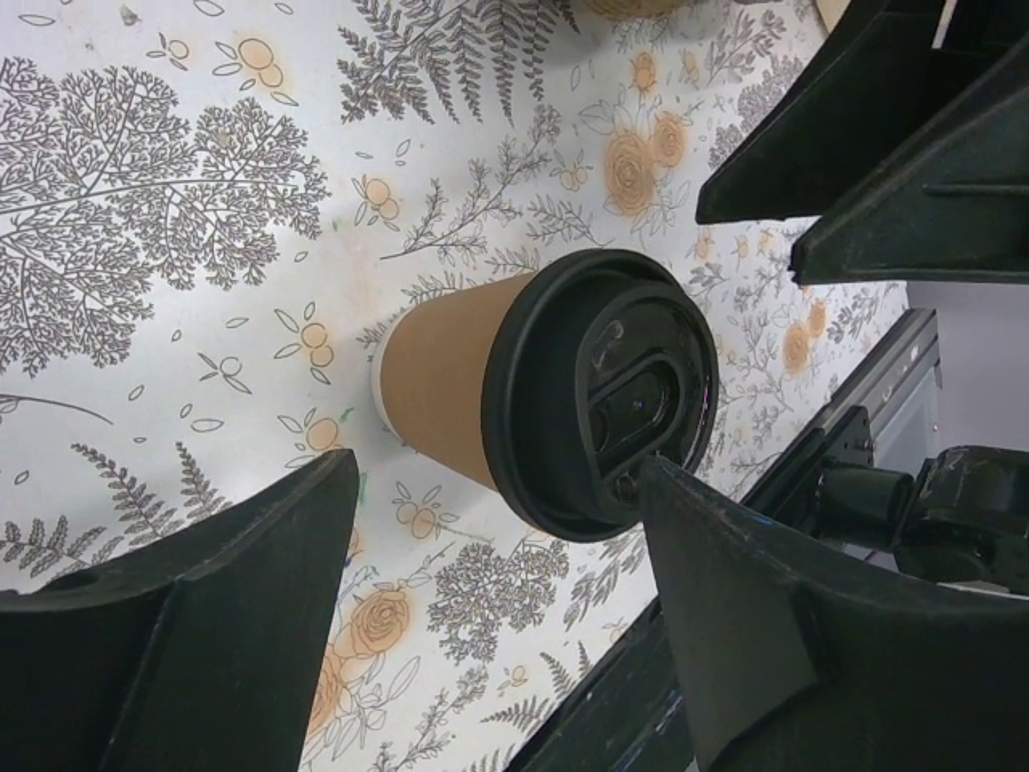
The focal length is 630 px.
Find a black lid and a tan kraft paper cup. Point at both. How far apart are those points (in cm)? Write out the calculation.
Black lid: pixel (602, 369), depth ~ 16.8 cm
Tan kraft paper cup: pixel (434, 353), depth ~ 20.2 cm
Difference in the image plane ~ 4.9 cm
Depth difference = 20.2 - 16.8 = 3.4 cm
Straight-line distance = sqrt(difference in the image plane**2 + depth difference**2) = sqrt(4.9**2 + 3.4**2) = 6.0 cm
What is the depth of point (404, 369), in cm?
22.0
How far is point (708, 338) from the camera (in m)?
0.195
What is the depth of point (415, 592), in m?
0.267
